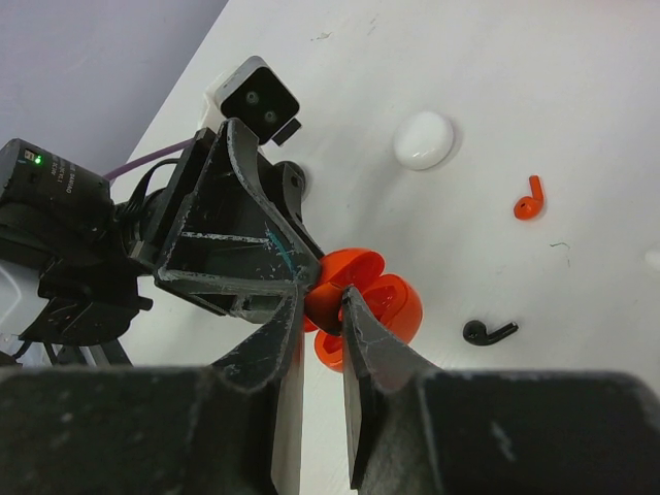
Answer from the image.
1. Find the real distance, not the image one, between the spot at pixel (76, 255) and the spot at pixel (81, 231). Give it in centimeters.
1.7 cm
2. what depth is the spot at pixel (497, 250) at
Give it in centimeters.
26.9 cm
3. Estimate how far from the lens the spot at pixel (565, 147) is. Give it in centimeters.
26.7 cm
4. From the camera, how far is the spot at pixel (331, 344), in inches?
6.5 in
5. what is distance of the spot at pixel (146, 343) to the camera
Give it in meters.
0.442 m
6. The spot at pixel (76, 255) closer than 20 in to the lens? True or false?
true
